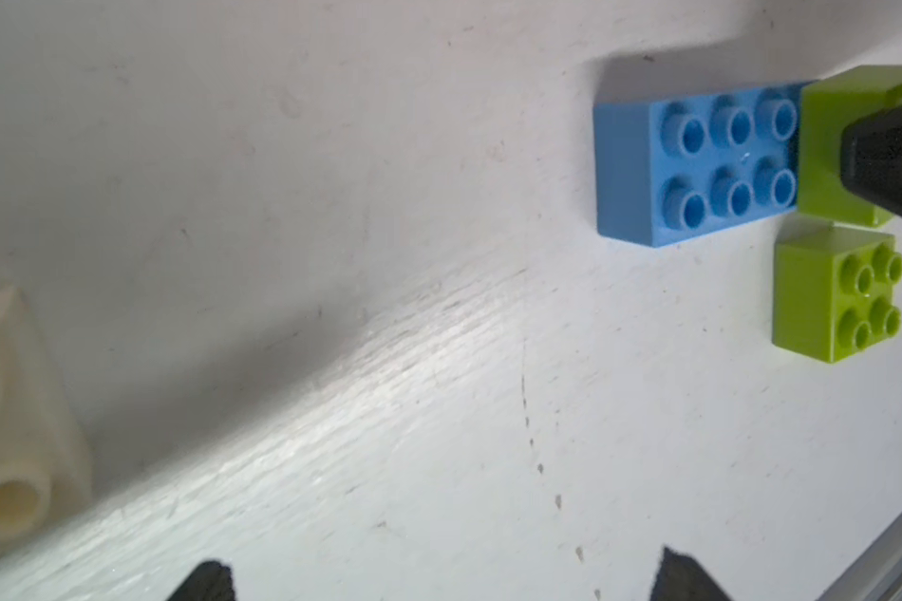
Q1. Ignore everything else; how wide is the blue brick @ 698,157? Reply in plain English.
A1. Approximately 3 cm.

Q2. Could you check which is nearer to the camera, the blue brick @ 698,157 or the lime-green brick @ 836,275? Reply in plain English.
A2. The blue brick, by the look of it.

